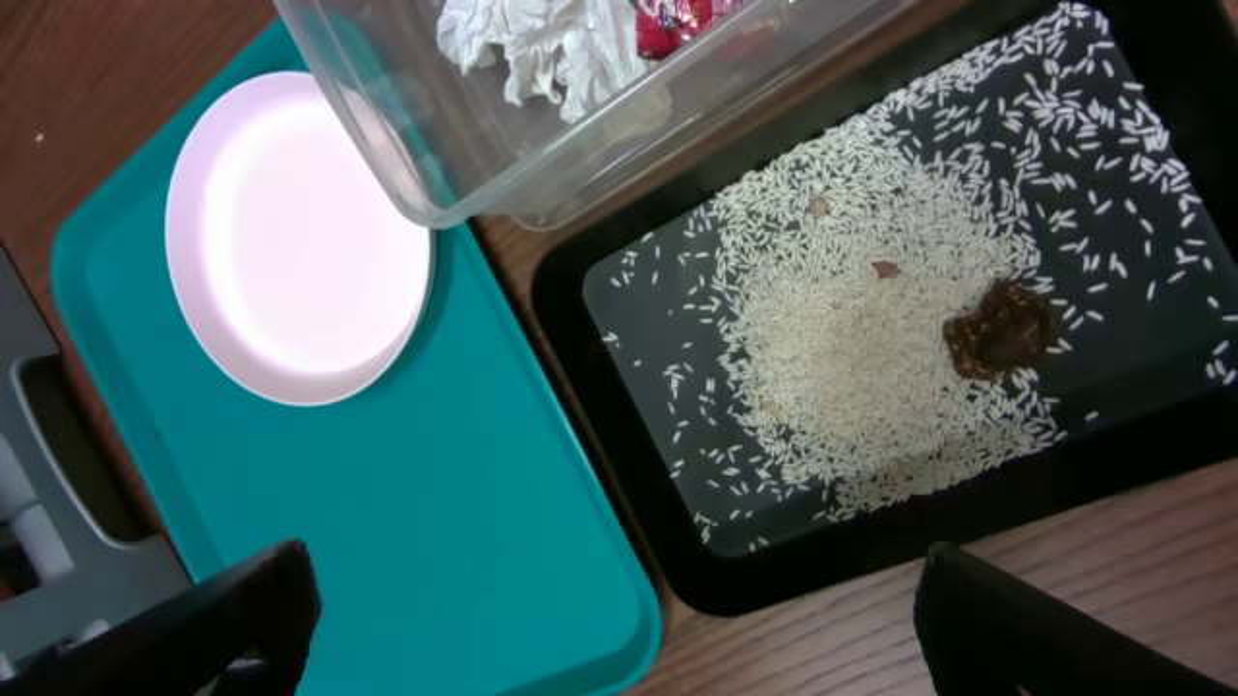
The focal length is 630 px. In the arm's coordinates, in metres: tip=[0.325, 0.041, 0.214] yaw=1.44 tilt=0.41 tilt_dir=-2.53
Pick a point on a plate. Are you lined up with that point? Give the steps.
Plate: pixel (298, 254)
Where the gripper would land: (742, 361)
Error right in the picture ≈ -0.260 m
Error up in the picture ≈ 0.052 m
Picture right, in the arm's axes = (cos(yaw), sin(yaw)) = (cos(1.44), sin(1.44)) = (0.130, 0.991)
Picture up, in the arm's axes = (-sin(yaw), cos(yaw)) = (-0.991, 0.130)
Move = error right × picture right + error up × picture up = -0.260 × (0.130, 0.991) + 0.052 × (-0.991, 0.130) = (-0.085, -0.251) m
New position = tip + move = (0.325, 0.041) + (-0.085, -0.251) = (0.240, -0.210) m
Length of the move = √((-0.085)² + (-0.251)²) = 0.265 m
Lined up (within 0.02 m)? 0.265 ≥ 0.02, so no
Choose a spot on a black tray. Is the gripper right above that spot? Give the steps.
Black tray: pixel (1157, 445)
Where the gripper would land: (742, 361)
Error right in the picture ≈ 0.168 m
Error up in the picture ≈ -0.026 m
Picture right, in the arm's axes = (cos(yaw), sin(yaw)) = (cos(1.44), sin(1.44)) = (0.130, 0.991)
Picture up, in the arm's axes = (-sin(yaw), cos(yaw)) = (-0.991, 0.130)
Move = error right × picture right + error up × picture up = 0.168 × (0.130, 0.991) + (-0.026) × (-0.991, 0.130) = (0.048, 0.163) m
New position = tip + move = (0.325, 0.041) + (0.048, 0.163) = (0.373, 0.204) m
Length of the move = √(0.048² + 0.163²) = 0.170 m
Lined up (within 0.02 m)? 0.170 ≥ 0.02, so no
